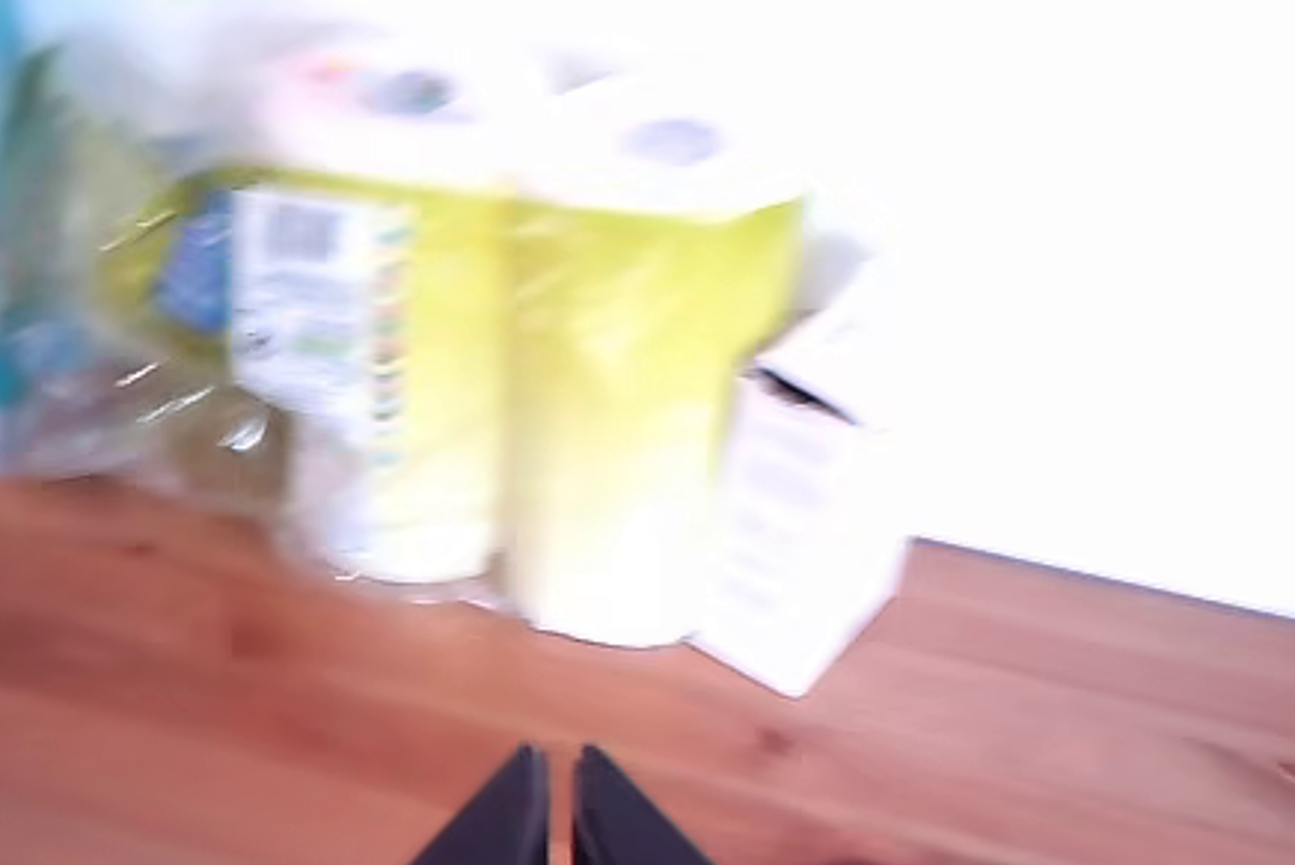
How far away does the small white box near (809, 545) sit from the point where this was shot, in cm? 53 cm.
